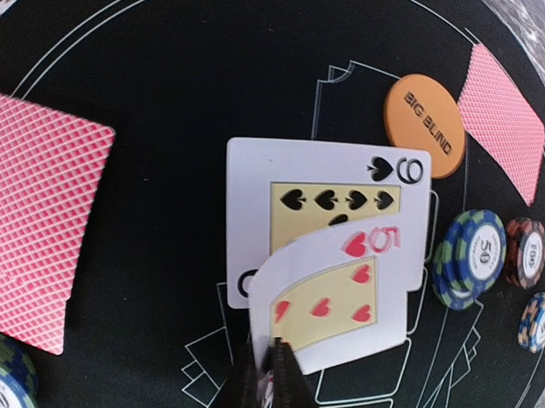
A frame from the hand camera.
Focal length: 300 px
If I'm looking through this camera, how far away is pixel (46, 169) in cm? About 8.3 cm
If I'm looking through this camera, how far away is pixel (22, 330) in cm? About 7.9 cm
If I'm looking through this camera, how far away is pixel (390, 184) in cm? About 11.8 cm
If I'm looking through this camera, how far away is pixel (180, 65) in cm? About 10.3 cm
If I'm looking through this camera, how far away is pixel (491, 292) in cm? About 13.8 cm
If I'm looking through this camera, how far away is pixel (367, 327) in cm? About 11.5 cm
Along the viewing direction, how far away is pixel (242, 20) in cm? About 10.8 cm
